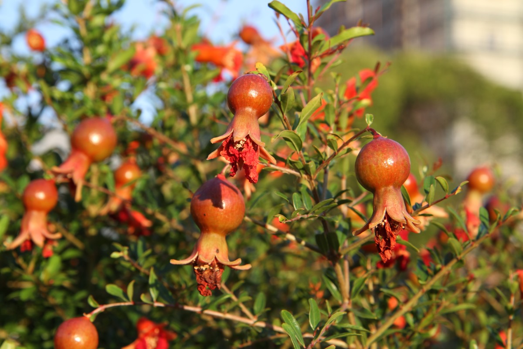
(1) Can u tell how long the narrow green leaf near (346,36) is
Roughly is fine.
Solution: I make the narrow green leaf near (346,36) about 1 in.
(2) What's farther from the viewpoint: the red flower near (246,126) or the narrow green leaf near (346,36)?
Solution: The more distant is the narrow green leaf.
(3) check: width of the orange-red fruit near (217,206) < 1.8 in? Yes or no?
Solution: Yes
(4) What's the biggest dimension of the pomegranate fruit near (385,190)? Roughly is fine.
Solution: Approximately 2 in.
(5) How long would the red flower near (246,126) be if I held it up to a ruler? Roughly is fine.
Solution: It's 2 in long.
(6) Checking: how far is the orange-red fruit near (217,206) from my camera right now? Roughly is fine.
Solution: Approximately 15 in.
